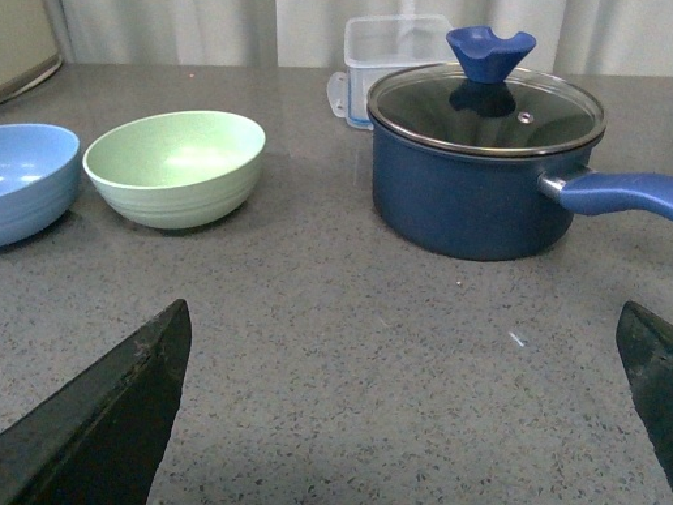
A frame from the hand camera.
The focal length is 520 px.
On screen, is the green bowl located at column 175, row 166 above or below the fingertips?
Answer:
above
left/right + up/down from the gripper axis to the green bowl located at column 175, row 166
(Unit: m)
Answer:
0.163 to the left; 0.134 down
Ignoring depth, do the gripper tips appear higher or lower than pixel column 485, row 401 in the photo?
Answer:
higher
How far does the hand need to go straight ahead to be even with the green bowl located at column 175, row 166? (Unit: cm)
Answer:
33.1
